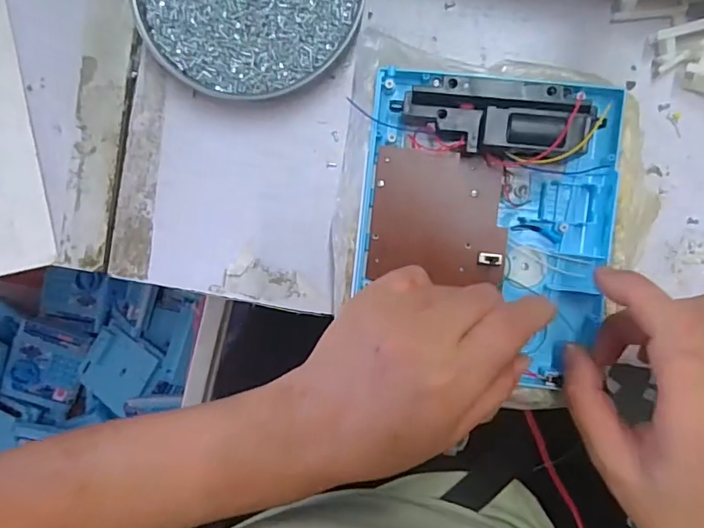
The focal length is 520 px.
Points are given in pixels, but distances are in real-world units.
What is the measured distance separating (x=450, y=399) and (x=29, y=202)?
0.963ft

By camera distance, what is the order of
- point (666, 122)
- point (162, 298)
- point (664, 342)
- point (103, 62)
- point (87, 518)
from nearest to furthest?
point (664, 342)
point (87, 518)
point (666, 122)
point (103, 62)
point (162, 298)

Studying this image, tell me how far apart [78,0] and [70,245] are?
15.2 centimetres

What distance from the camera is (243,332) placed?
571 millimetres

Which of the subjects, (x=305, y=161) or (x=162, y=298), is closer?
(x=305, y=161)

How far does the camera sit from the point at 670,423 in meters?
0.202

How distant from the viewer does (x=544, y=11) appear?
30.6 centimetres

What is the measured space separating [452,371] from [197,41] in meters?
0.244

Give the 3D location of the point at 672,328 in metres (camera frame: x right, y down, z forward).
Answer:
(0.128, 0.026, 0.200)

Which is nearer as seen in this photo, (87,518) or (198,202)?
(87,518)

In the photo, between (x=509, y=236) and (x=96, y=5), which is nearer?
(x=509, y=236)

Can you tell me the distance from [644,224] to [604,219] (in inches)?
0.81

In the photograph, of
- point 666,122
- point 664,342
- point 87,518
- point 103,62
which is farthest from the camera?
point 103,62

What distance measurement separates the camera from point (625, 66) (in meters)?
0.303

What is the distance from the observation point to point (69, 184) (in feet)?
1.111

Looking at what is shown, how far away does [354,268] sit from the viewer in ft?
0.936

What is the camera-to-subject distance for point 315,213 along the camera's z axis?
32.8 centimetres

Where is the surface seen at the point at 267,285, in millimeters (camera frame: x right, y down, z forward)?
(-53, 14, 334)

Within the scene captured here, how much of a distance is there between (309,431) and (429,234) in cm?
12.0

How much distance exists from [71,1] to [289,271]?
8.44 inches

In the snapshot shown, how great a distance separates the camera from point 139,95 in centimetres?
33.7

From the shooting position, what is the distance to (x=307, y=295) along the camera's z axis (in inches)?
13.06

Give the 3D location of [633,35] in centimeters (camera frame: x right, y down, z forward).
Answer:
(16.8, -13.6, 30.0)
